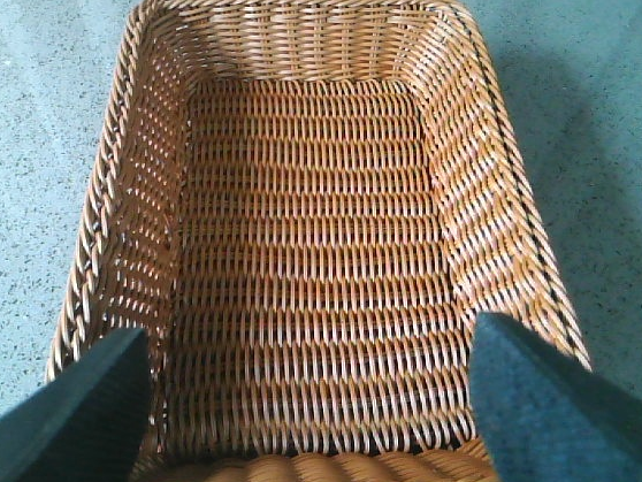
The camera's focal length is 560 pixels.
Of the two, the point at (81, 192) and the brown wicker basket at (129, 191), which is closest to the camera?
Of the point at (81, 192) and the brown wicker basket at (129, 191), the one in front from the camera's view is the brown wicker basket at (129, 191).
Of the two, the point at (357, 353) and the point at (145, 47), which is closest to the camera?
Of the point at (357, 353) and the point at (145, 47), the one in front from the camera's view is the point at (357, 353).
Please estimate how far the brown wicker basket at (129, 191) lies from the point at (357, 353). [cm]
From the brown wicker basket at (129, 191) to the point at (357, 353) it is 15.9 cm.
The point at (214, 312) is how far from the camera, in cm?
The distance between the lens and the point at (214, 312) is 32.7 cm.
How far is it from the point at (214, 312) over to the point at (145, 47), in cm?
Straight-line distance, the point at (214, 312) to the point at (145, 47): 18.5 cm.
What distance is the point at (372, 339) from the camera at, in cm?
The z-distance from the camera to the point at (372, 339) is 32.2 cm.
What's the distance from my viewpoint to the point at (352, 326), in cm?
By my estimate, the point at (352, 326) is 32.6 cm from the camera.
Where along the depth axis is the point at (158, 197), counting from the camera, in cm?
The z-distance from the camera to the point at (158, 197) is 34.7 cm.
